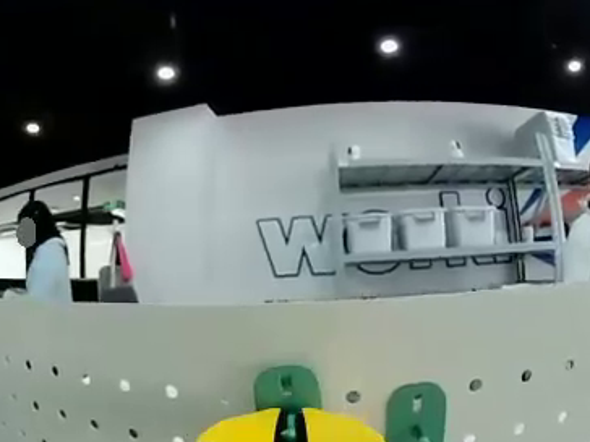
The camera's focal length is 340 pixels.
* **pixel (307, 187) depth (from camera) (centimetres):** 265
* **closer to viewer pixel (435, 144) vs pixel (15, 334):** pixel (15, 334)
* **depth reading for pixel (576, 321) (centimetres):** 11
